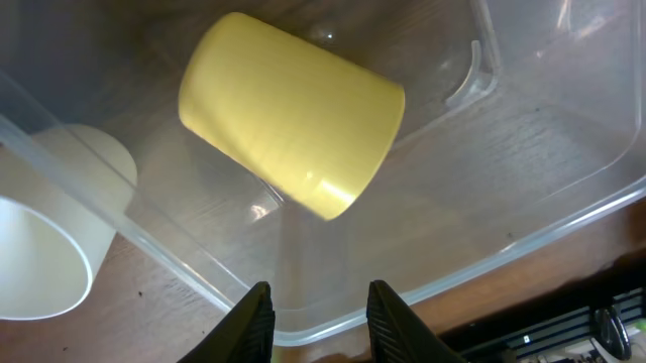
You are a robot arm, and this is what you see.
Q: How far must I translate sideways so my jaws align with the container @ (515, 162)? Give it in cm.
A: right by 14
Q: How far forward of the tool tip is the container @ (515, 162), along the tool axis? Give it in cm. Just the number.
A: 14
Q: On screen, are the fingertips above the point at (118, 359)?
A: yes
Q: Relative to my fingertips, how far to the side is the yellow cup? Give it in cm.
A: left by 1
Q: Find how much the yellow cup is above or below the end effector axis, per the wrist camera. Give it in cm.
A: up by 4
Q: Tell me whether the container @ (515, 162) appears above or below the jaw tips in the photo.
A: above
